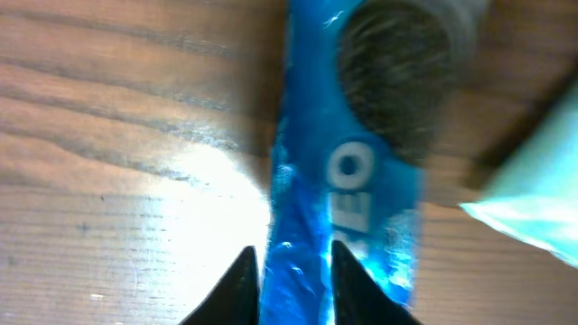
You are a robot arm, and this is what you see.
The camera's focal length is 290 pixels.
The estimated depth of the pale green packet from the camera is 10.0 cm.
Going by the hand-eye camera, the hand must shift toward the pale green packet up.
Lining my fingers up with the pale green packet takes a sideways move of 8.3 cm to the right.
